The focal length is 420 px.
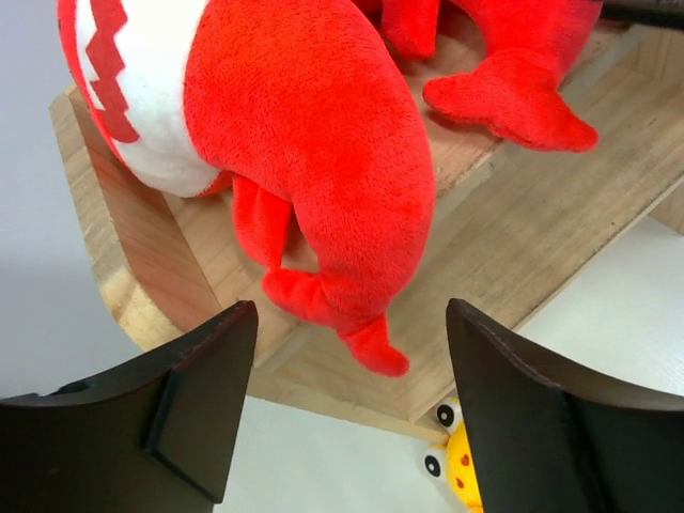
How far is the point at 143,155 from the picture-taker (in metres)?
0.16

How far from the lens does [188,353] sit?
0.314 ft

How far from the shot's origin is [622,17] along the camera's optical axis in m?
0.16

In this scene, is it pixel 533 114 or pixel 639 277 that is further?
pixel 639 277

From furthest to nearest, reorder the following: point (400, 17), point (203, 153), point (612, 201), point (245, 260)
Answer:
1. point (612, 201)
2. point (245, 260)
3. point (400, 17)
4. point (203, 153)

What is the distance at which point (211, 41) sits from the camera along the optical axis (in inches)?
4.92

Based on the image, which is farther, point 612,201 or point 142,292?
point 612,201

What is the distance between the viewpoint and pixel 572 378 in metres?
0.08

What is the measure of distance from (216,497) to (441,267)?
307 mm

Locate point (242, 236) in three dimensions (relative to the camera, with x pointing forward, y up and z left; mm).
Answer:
(163, 8, 41)

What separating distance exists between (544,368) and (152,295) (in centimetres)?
12.4

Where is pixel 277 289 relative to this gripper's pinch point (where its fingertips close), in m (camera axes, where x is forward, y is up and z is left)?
(0.005, 0.007, 0.027)

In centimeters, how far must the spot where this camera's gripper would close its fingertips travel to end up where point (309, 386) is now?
7.9

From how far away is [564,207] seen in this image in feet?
1.18

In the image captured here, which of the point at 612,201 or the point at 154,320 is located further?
the point at 612,201

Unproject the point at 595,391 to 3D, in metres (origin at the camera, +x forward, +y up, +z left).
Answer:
(0.068, -0.022, -0.041)

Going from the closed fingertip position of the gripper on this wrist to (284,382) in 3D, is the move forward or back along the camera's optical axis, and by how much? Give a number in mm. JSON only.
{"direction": "forward", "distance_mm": 41}

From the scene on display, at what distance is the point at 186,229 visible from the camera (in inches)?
8.63

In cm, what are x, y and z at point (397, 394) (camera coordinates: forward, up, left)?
(35.3, -11.7, -4.2)

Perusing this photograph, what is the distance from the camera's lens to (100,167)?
0.20 meters

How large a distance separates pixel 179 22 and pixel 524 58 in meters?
0.12

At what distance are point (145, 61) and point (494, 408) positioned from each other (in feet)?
0.47

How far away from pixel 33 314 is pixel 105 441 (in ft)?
1.82

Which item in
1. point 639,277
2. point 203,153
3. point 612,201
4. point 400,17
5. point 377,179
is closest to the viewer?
point 377,179

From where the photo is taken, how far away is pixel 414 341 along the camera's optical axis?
0.37m

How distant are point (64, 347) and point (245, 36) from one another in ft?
1.90

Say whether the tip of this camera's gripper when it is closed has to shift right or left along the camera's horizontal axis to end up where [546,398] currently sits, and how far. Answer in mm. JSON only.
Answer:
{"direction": "right", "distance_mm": 34}
